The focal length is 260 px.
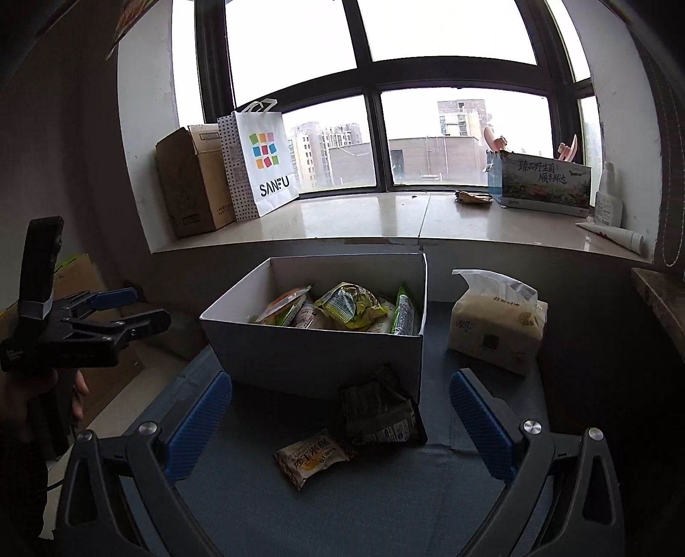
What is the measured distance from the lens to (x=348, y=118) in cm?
86.6

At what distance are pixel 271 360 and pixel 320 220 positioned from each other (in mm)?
447

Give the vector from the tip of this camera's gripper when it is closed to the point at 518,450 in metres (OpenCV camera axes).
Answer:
(0.053, 0.010, -0.074)

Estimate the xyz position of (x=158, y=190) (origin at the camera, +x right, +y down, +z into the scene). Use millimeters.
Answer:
(-689, -407, 779)

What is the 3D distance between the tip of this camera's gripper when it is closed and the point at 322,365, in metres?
0.171

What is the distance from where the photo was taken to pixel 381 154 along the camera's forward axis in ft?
2.888

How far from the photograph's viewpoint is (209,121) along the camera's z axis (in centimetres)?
96.4

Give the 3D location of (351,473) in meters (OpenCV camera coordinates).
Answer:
(0.014, 0.188, 0.234)

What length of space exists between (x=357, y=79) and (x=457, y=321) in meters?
0.938

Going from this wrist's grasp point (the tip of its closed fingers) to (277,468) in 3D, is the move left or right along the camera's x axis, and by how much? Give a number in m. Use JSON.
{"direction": "left", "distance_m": 0.070}

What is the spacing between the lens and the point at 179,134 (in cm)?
64.6

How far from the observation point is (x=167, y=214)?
840 millimetres

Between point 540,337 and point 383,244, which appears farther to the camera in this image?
point 383,244

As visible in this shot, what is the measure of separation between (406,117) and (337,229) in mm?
627

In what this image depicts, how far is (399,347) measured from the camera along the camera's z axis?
0.813ft

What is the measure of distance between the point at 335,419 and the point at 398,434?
91mm

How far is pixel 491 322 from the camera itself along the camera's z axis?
30.1 cm

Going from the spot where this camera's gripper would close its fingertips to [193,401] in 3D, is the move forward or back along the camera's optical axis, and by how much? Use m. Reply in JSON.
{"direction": "back", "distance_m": 0.048}

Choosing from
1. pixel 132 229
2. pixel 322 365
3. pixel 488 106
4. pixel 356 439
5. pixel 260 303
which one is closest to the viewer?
pixel 356 439

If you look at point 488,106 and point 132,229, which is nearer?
point 488,106

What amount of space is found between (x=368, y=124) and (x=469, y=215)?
22.74 inches

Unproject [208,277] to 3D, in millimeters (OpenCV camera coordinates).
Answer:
(-383, -58, 714)

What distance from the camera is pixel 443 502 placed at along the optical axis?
0.183 m

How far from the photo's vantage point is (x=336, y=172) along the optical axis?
1.015 metres

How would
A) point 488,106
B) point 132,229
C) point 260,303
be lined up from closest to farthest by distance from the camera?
point 260,303 < point 488,106 < point 132,229

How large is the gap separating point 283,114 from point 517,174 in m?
0.935
